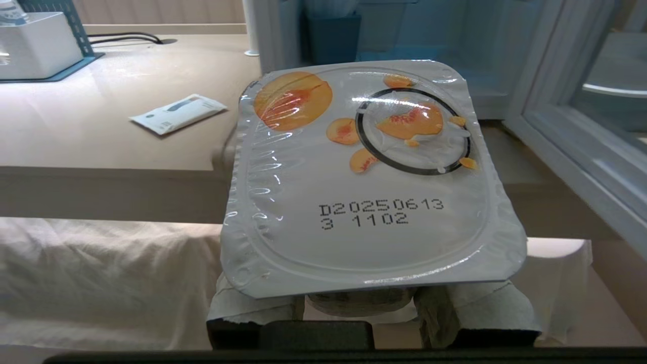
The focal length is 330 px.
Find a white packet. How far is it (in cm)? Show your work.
Location: (176, 115)
Endpoints: (144, 126), (215, 101)
Size in pixels = √((215 - 144)² + (126 - 101)²) = 75 px
Real size ≈ 12.0 cm
Distance = focal length · real size / size in pixels = 330 · 12.0 / 75 = 52.8 cm
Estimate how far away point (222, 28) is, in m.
0.938
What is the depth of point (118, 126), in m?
0.498
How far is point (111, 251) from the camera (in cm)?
71.7
